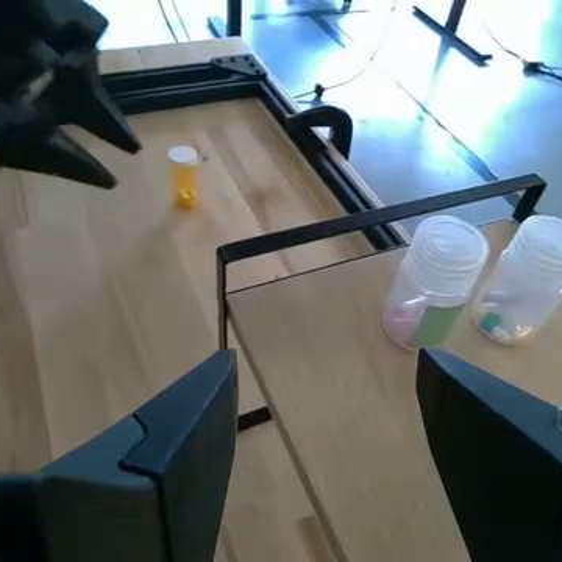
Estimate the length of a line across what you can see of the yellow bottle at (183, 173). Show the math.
Physical size ≈ 6.4 cm
Opposite edges: (183, 145), (183, 208)
Apparent size = 208 − 145 = 63 px
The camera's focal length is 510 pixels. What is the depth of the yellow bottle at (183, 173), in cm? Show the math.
Distance = focal length × physical size ÷ apparent size = 510 × 6.4 ÷ 63 = 51.8 cm
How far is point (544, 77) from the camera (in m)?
2.787
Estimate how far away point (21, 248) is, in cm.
46.3
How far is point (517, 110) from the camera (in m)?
2.523
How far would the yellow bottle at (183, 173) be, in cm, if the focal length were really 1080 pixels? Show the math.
Distance = focal length × physical size ÷ apparent size = 1080 × 6.4 ÷ 63 = 109.7 cm
